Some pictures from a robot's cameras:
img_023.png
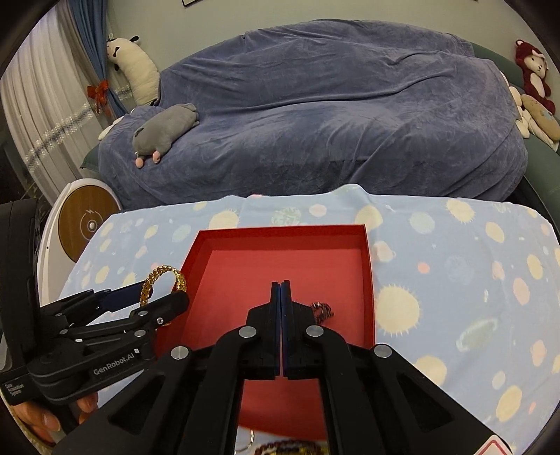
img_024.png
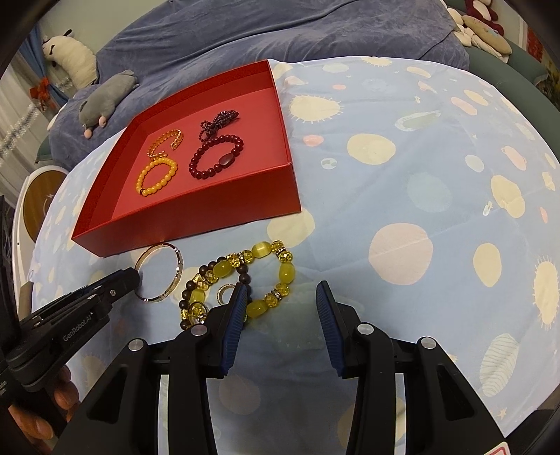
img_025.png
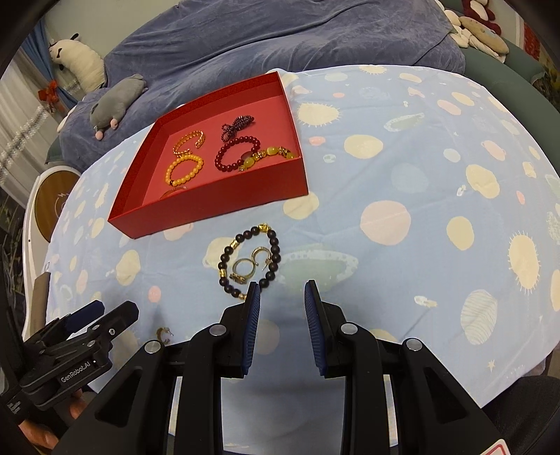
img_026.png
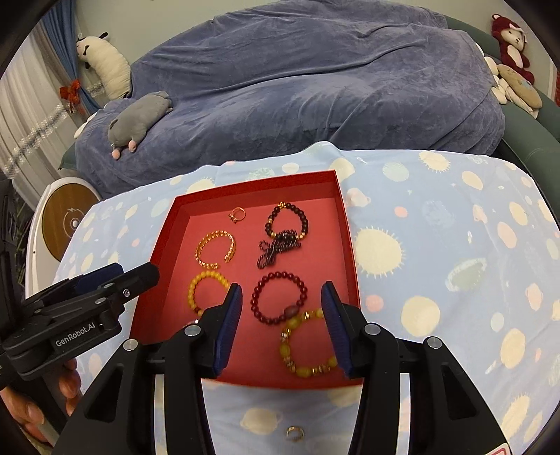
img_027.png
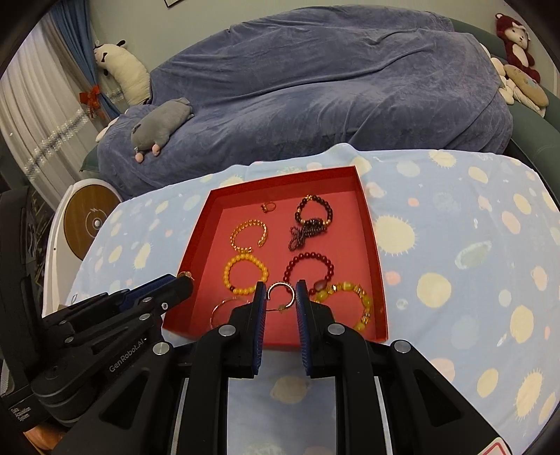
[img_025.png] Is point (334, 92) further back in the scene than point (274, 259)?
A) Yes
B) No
A
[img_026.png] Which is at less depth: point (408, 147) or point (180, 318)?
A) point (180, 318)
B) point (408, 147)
A
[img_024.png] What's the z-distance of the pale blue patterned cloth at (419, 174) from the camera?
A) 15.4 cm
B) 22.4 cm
A
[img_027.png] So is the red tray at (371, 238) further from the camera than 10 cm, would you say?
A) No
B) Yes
B
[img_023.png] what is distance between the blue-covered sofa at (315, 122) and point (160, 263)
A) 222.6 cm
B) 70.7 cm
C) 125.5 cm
B
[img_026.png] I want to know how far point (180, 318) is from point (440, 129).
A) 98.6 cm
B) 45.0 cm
A
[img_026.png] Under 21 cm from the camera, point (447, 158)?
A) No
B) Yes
A
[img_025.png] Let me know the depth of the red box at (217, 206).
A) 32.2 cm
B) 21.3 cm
B
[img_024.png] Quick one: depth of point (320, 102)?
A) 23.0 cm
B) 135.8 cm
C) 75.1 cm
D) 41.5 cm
A
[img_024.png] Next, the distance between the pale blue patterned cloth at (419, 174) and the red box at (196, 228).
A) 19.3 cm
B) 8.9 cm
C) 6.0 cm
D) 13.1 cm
A
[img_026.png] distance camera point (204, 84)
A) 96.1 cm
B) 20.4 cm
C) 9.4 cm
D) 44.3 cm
A
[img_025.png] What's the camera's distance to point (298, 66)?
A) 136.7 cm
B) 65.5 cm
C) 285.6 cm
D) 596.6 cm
B
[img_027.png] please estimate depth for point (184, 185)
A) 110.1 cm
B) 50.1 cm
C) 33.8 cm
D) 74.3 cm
B
